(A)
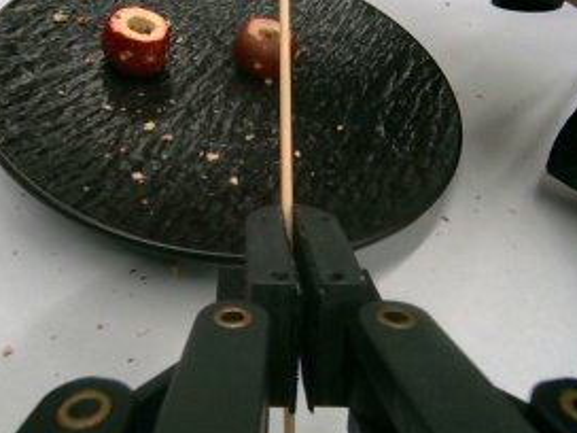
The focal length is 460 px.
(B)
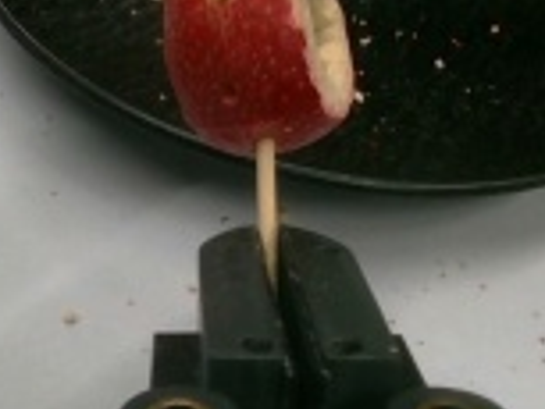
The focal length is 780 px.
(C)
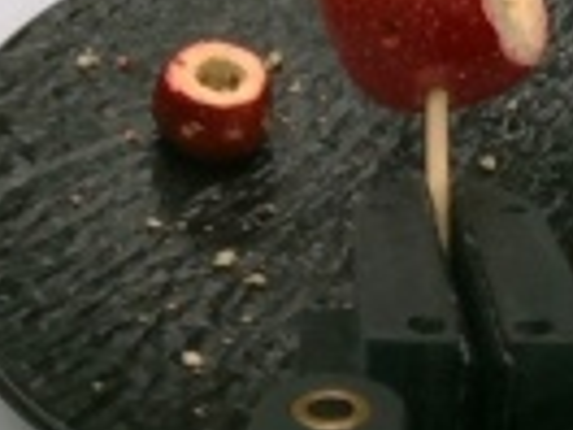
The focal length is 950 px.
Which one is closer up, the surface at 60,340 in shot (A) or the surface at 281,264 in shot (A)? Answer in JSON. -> {"answer": "surface at 281,264 in shot (A)"}
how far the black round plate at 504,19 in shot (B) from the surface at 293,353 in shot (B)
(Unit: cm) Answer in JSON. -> {"answer_cm": 18.9}
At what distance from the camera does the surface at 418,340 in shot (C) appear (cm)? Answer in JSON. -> {"answer_cm": 7.7}
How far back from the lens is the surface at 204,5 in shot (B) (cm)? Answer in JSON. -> {"answer_cm": 9.0}
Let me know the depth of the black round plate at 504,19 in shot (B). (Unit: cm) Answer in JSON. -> {"answer_cm": 24.4}
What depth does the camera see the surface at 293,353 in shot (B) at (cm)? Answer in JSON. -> {"answer_cm": 8.2}
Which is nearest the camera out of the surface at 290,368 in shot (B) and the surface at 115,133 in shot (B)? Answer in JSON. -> {"answer": "surface at 290,368 in shot (B)"}
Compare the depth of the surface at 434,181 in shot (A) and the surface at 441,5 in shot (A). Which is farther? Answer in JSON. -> {"answer": "surface at 441,5 in shot (A)"}
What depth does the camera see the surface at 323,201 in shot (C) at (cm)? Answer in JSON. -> {"answer_cm": 23.1}
